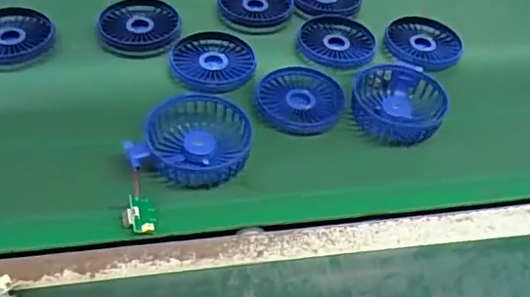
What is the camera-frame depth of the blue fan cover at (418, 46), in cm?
62.5
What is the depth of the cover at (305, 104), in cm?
53.0
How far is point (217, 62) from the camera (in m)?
0.560
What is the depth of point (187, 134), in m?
0.455
